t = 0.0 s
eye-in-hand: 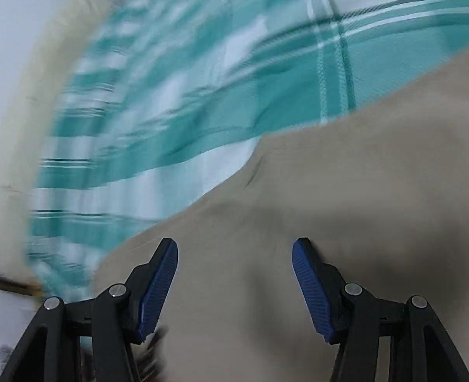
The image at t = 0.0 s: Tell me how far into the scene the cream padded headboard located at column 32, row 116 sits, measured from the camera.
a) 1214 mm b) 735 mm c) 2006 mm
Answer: b
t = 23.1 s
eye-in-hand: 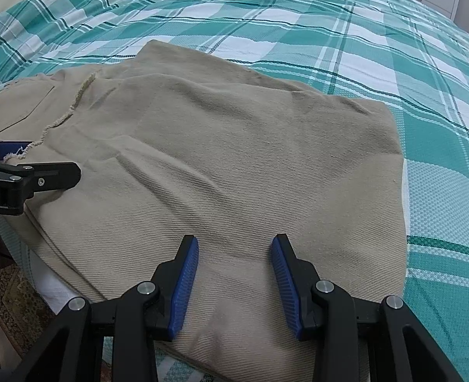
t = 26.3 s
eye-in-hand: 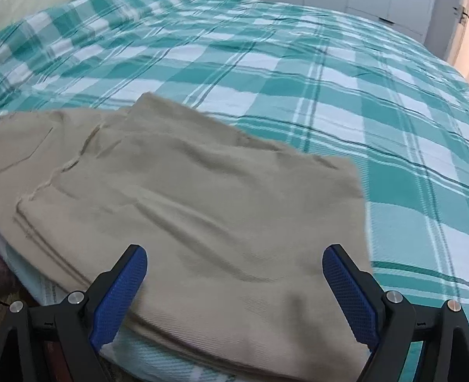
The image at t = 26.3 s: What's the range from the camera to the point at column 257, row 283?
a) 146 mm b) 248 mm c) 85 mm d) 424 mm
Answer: a
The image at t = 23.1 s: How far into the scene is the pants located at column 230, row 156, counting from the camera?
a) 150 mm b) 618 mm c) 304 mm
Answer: a
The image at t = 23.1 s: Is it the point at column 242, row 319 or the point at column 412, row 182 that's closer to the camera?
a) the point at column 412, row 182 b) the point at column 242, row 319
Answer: b
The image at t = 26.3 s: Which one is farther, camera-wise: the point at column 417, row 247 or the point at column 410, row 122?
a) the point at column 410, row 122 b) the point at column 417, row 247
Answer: a
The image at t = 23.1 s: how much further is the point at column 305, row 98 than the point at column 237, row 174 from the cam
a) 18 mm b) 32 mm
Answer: b
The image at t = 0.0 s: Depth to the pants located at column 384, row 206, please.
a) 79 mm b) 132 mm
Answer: b
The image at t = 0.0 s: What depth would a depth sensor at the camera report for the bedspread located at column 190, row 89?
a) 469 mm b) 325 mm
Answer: b
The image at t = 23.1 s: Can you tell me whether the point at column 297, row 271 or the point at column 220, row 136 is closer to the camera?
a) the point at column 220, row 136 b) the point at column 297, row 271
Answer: b
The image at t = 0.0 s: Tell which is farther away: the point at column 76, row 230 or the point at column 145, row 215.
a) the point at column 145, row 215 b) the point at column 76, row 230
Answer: b
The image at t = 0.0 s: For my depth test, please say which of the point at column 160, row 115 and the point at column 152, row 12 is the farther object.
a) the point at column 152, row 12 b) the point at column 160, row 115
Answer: a
